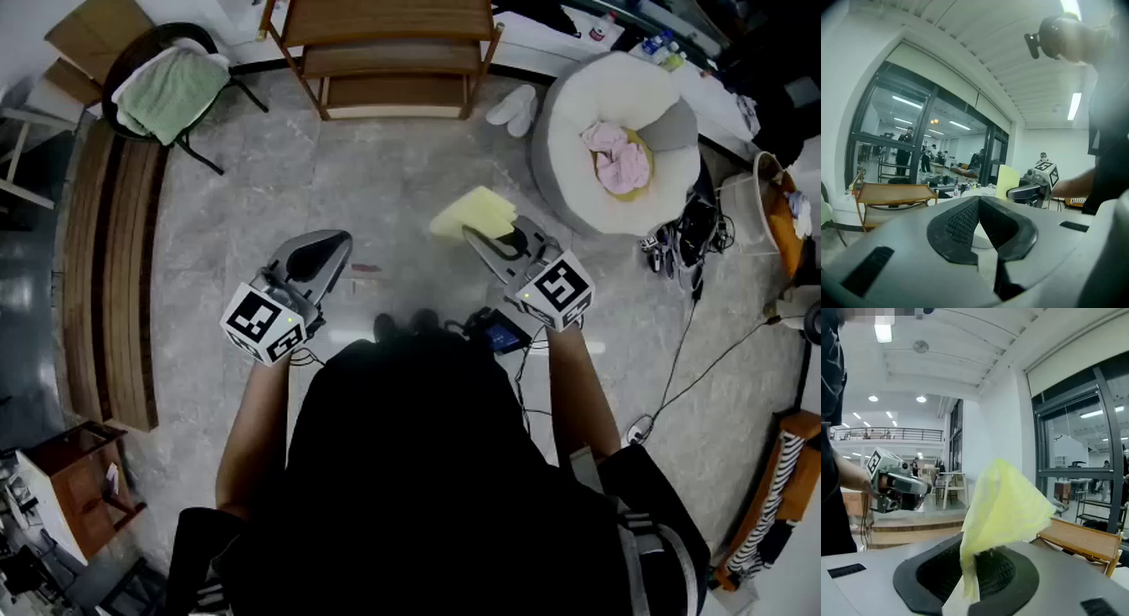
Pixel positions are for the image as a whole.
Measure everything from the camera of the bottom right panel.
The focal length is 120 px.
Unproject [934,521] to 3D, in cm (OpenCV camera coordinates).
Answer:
(-67.5, 98.9, 172.0)

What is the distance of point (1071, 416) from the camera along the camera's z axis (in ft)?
3.72

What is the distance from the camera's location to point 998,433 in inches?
70.78

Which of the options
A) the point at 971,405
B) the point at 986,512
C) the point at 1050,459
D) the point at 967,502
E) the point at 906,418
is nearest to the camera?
the point at 986,512

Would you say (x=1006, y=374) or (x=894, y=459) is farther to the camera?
(x=1006, y=374)

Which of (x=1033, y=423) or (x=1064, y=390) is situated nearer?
(x=1064, y=390)

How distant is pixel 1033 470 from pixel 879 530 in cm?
241.9

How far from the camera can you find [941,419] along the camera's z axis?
22.813ft

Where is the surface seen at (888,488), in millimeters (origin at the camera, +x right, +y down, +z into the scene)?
(-204, 59, 233)

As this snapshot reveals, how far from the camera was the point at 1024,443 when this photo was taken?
1.36 meters

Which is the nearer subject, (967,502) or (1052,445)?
(1052,445)

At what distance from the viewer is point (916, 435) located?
6.55 m

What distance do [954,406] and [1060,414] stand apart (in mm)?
5671

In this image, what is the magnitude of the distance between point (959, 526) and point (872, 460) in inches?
74.21

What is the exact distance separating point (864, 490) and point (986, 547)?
1.159 feet

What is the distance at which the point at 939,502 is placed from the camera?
8.255ft

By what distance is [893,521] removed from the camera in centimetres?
154.7

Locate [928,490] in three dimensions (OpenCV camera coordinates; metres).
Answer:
(-0.098, 0.060, 0.229)

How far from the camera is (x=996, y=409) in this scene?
185.5 cm

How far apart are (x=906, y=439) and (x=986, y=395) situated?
5.93m

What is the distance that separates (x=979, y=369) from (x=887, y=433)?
6.62 m

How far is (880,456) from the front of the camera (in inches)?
9.49

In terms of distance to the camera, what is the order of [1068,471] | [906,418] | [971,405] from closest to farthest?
[1068,471] → [971,405] → [906,418]
